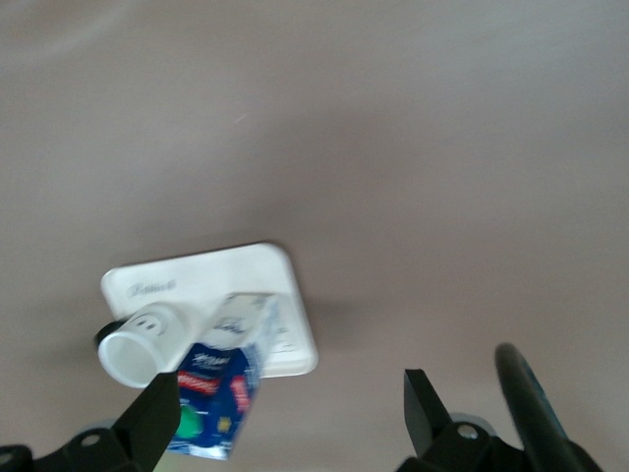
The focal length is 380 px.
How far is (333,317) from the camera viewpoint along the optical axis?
0.55 metres

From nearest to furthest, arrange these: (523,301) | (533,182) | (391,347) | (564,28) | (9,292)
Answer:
1. (564,28)
2. (533,182)
3. (523,301)
4. (391,347)
5. (9,292)

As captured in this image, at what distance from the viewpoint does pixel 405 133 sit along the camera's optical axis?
0.43 m

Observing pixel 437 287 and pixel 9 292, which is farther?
pixel 9 292

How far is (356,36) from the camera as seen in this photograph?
1.329 ft

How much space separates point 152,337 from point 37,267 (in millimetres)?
262

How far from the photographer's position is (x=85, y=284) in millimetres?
614

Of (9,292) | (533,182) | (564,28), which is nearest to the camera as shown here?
(564,28)

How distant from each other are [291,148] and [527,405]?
40.4 cm

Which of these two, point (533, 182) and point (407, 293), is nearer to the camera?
point (533, 182)

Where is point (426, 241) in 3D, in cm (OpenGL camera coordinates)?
(13.7, -0.5, -47.7)

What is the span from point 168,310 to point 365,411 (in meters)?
0.35

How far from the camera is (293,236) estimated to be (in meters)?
0.51

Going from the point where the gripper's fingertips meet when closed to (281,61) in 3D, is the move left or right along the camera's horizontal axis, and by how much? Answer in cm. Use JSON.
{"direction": "left", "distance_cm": 2.9}

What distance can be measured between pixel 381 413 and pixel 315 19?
0.56 m

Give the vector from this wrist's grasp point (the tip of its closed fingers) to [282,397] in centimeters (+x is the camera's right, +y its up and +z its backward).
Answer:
(-4.6, -20.5, -46.2)

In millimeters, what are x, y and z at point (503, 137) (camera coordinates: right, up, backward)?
(205, 110, -415)

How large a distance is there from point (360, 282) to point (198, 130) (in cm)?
28.9

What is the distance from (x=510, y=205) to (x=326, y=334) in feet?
0.99

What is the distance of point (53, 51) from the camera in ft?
1.56

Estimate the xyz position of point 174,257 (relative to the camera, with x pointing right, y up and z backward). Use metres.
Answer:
(-0.210, -0.029, -0.560)

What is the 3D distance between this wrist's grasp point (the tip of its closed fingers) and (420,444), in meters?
0.06

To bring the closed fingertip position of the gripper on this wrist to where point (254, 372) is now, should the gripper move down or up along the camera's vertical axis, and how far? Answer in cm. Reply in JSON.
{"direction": "down", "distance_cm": 10.6}

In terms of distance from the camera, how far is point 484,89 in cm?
40.1

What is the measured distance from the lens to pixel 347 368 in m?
0.58

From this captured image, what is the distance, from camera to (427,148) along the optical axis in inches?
17.13

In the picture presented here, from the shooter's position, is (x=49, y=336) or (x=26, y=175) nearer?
(x=26, y=175)
